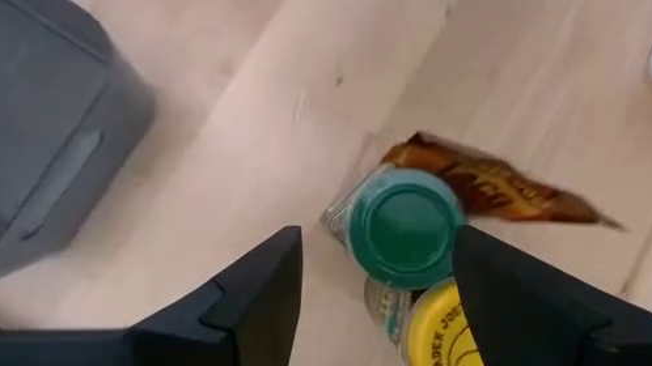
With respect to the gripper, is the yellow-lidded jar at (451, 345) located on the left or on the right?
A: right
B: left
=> A: right
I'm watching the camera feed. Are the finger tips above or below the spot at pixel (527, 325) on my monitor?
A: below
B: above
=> B: above
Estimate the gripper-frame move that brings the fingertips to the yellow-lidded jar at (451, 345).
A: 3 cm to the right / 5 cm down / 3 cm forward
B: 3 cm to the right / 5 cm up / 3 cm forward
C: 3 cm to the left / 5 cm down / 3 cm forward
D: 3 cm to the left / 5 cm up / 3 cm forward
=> A: 3 cm to the right / 5 cm down / 3 cm forward
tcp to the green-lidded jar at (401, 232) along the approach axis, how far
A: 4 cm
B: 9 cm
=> A: 4 cm
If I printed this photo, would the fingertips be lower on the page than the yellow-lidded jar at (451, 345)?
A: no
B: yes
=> A: no
